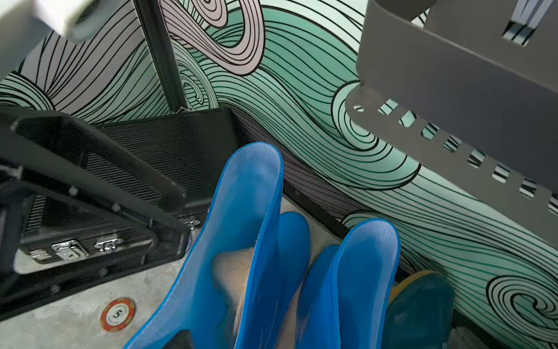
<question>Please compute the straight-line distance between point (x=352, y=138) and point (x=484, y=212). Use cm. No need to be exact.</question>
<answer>18 cm.</answer>
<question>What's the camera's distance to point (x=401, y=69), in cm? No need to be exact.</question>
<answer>13 cm.</answer>
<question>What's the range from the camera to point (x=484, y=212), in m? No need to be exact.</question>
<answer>0.32 m.</answer>
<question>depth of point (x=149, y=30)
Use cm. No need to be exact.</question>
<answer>58 cm.</answer>
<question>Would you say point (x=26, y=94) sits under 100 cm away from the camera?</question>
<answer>Yes.</answer>
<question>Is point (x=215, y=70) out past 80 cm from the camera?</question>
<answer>No.</answer>
